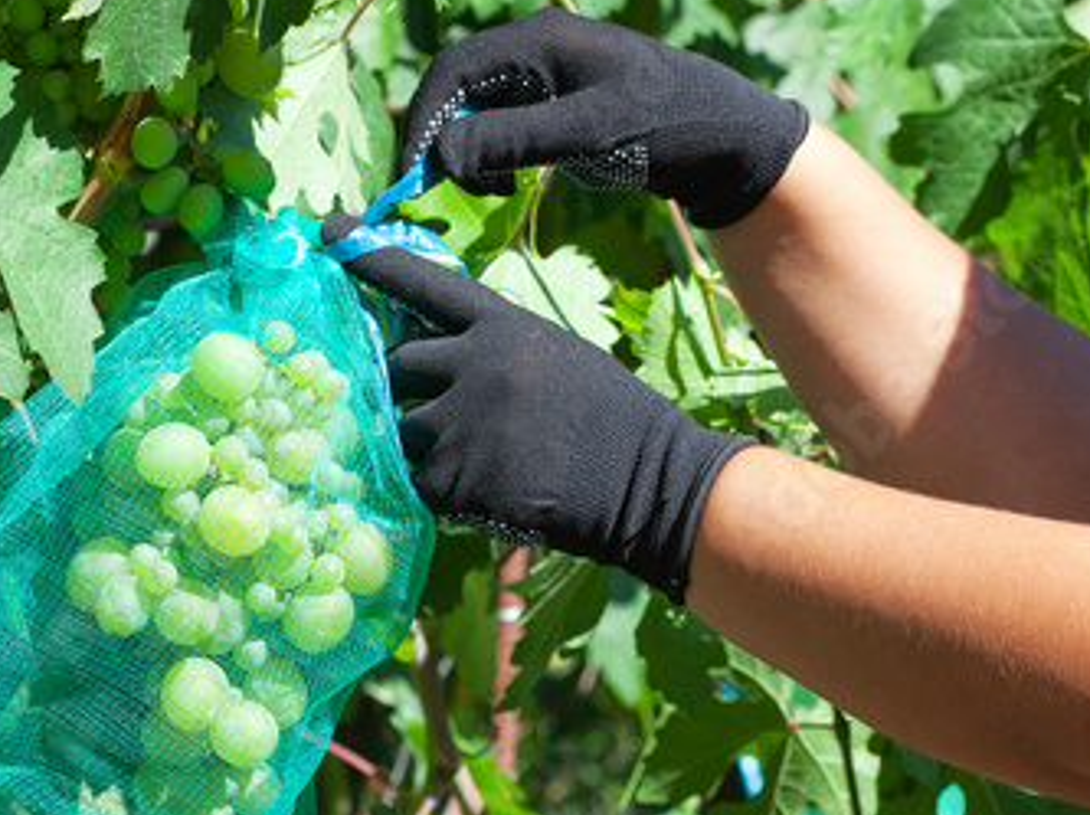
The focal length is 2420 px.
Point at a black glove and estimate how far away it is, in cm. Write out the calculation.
Pixel: (541, 427)
Opposite edges: (325, 240), (692, 544)
Size in pixels = sqrt((692 - 325)**2 + (544 - 240)**2) = 477 px
Actual size ~ 18.7 cm
Depth = focal length * actual size / size in pixels = 2420 * 18.7 / 477 = 94.9 cm
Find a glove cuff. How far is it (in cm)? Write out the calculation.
Pixel: (679, 505)
Opposite edges: (649, 580), (705, 430)
Size in pixels = sqrt((705 - 649)**2 + (580 - 430)**2) = 160 px
Actual size ~ 6.3 cm
Depth = focal length * actual size / size in pixels = 2420 * 6.3 / 160 = 95.3 cm
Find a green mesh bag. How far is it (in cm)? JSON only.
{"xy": [158, 630], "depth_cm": 91.1}
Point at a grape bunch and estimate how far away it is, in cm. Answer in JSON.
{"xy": [230, 571], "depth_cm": 90.7}
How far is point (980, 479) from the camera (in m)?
1.119
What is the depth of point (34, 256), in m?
0.908
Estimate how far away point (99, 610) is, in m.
0.901
